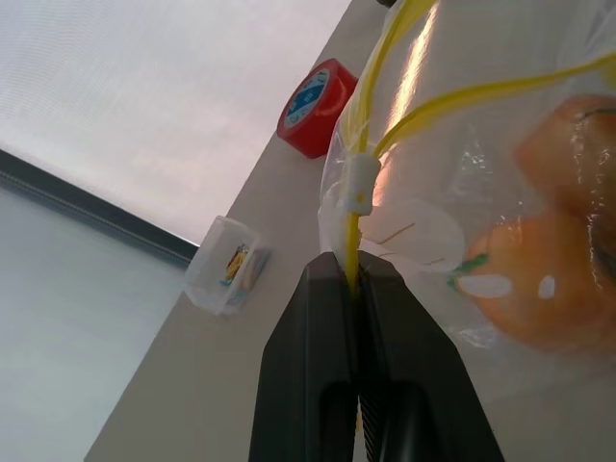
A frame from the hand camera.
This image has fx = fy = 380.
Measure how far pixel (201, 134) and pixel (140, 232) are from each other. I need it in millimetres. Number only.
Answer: 242
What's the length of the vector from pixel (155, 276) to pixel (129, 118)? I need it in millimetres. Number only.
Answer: 339
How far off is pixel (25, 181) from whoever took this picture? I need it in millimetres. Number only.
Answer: 690
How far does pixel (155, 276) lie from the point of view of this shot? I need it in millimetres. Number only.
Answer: 841
